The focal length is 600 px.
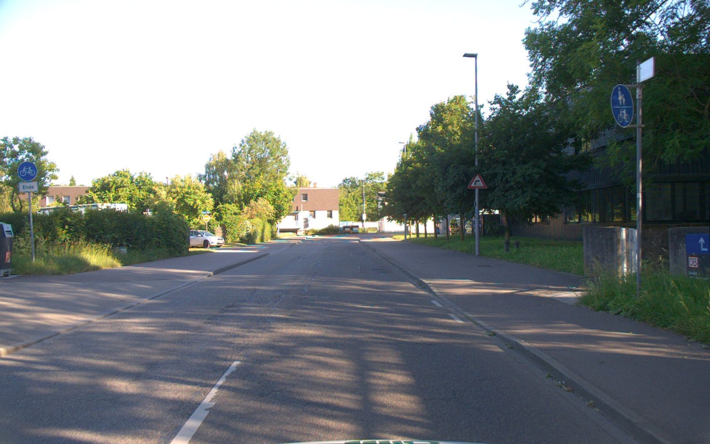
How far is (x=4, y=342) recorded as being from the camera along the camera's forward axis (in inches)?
304

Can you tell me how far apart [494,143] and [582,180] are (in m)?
4.24

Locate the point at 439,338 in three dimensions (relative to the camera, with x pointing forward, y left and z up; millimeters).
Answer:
(7706, -1009, -1476)

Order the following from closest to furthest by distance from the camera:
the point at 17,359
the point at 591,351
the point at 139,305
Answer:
the point at 591,351, the point at 17,359, the point at 139,305

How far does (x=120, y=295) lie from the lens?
1298 cm

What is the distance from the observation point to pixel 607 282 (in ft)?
33.0

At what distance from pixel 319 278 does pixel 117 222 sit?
1338 cm

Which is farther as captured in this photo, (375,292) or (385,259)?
(385,259)

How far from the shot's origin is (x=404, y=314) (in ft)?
32.3

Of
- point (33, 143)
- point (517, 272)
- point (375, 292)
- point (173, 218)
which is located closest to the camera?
point (375, 292)

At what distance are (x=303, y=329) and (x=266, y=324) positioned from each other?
0.58 meters

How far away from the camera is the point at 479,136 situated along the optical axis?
25.7 meters

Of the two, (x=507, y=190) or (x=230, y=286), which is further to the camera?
(x=507, y=190)

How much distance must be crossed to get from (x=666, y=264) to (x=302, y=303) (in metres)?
6.13

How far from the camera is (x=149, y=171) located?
57.8 m

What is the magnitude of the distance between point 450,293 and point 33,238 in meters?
13.7

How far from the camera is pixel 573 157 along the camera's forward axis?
2791 cm

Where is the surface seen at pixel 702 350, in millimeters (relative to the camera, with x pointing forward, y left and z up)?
(6377, -3651, -1349)

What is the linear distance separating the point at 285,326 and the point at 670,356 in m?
4.95

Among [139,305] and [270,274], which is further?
[270,274]

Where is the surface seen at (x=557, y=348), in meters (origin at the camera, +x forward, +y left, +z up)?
(6.68, -2.19, -1.39)

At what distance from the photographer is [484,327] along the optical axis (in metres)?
8.78

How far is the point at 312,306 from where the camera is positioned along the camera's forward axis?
35.2 ft
